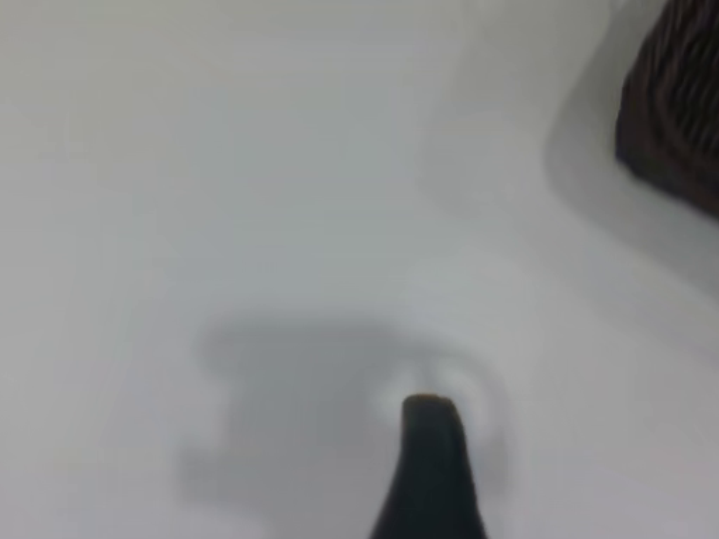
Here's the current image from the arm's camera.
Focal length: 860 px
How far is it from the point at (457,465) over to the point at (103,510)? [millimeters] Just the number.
385
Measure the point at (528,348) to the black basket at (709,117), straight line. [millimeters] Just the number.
143
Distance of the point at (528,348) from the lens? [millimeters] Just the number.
452
